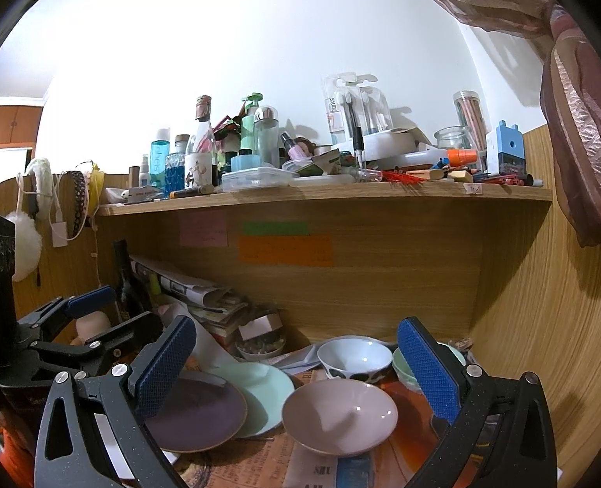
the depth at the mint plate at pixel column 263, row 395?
35.6 centimetres
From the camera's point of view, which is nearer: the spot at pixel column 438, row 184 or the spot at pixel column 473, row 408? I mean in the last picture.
The spot at pixel column 473, row 408
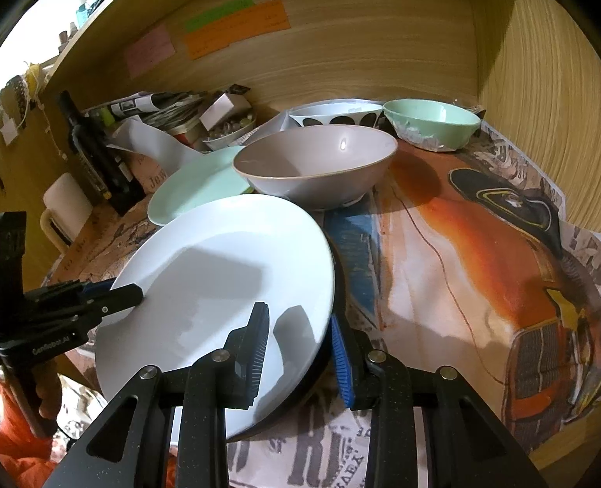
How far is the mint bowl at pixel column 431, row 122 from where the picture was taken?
22.3 centimetres
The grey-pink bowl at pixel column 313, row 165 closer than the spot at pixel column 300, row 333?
No
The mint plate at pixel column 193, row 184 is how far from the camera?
33.6 centimetres
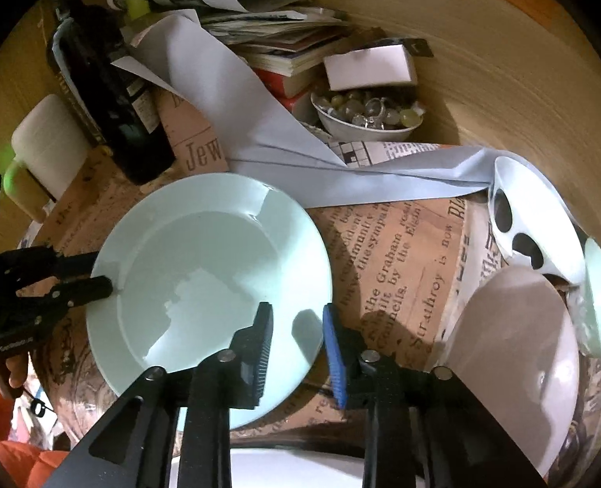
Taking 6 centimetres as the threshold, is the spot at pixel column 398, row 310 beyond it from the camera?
Yes
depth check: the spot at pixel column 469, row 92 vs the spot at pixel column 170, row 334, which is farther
The spot at pixel column 469, row 92
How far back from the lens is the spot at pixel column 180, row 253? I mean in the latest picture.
14.4 centimetres
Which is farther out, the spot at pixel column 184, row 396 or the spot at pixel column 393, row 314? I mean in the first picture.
The spot at pixel column 393, row 314
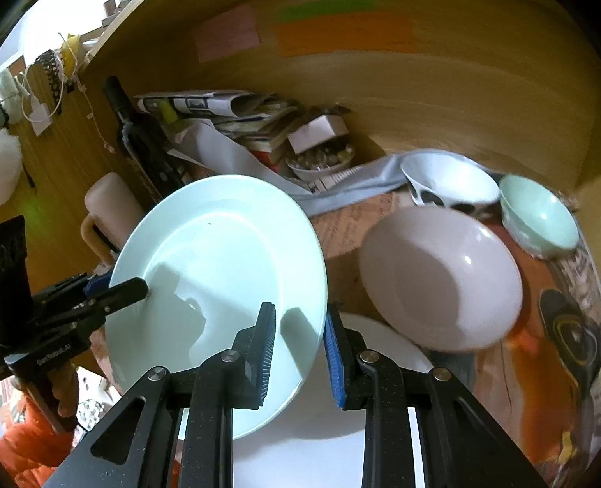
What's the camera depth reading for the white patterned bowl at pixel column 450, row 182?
29.7 centimetres
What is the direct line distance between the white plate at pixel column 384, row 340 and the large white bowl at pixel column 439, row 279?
10.7 centimetres
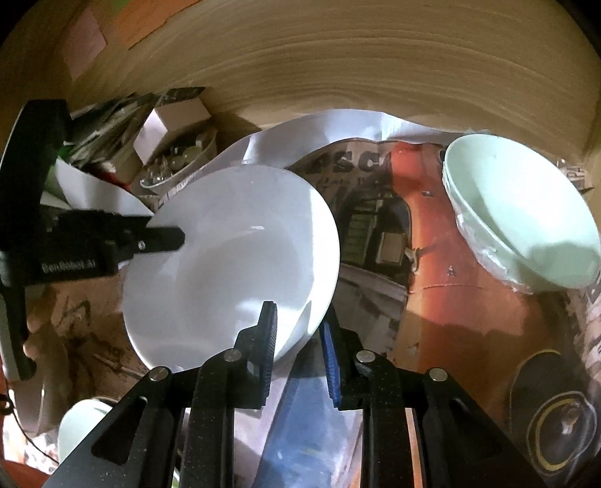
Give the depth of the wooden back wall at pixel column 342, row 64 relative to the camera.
16.9 centimetres
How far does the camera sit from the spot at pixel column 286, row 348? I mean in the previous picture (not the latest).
11.4 centimetres
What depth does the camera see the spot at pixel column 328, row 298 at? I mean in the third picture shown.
11.5 centimetres
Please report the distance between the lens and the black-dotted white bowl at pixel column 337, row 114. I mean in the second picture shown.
26.8 centimetres
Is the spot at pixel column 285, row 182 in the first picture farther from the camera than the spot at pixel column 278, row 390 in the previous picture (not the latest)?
Yes
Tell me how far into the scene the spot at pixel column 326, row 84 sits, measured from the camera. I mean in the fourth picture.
31.5 centimetres
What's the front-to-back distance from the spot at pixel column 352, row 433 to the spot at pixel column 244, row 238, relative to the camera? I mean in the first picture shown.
25.5 centimetres
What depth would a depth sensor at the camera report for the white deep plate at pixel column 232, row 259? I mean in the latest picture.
17.7 centimetres
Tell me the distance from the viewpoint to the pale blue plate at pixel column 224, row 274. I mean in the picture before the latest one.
15.3 centimetres
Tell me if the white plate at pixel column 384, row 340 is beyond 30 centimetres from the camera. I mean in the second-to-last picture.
No
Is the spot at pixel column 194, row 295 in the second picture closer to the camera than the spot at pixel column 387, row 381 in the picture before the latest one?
No
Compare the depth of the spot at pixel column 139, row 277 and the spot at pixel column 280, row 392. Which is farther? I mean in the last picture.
The spot at pixel column 139, row 277
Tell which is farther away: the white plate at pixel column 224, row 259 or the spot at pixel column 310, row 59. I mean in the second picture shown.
The spot at pixel column 310, row 59
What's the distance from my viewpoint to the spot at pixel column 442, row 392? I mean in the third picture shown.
5.5 centimetres
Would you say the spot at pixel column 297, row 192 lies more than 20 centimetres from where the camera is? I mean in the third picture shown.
No
